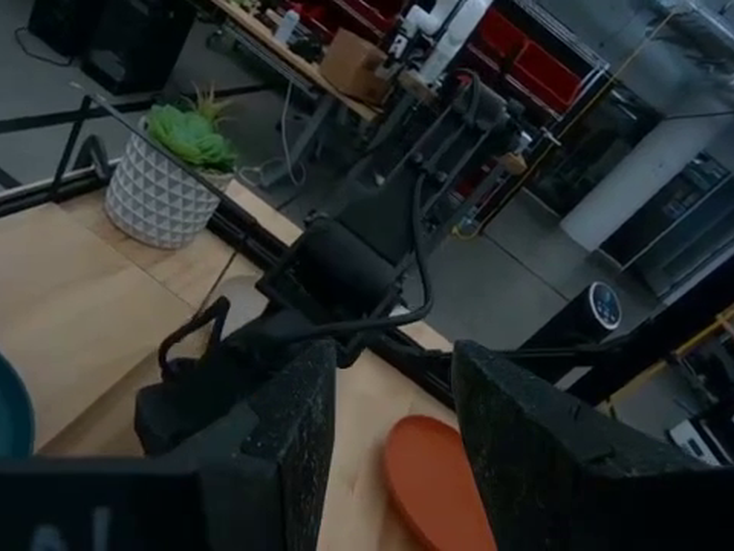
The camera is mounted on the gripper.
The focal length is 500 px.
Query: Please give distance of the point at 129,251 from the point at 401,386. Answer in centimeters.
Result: 42.4 cm
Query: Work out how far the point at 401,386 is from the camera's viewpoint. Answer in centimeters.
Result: 75.0 cm
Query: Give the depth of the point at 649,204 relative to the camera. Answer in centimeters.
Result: 479.6 cm
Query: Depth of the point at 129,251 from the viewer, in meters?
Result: 0.594 m
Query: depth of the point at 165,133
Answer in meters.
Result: 0.574 m
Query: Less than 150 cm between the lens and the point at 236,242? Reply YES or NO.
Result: YES
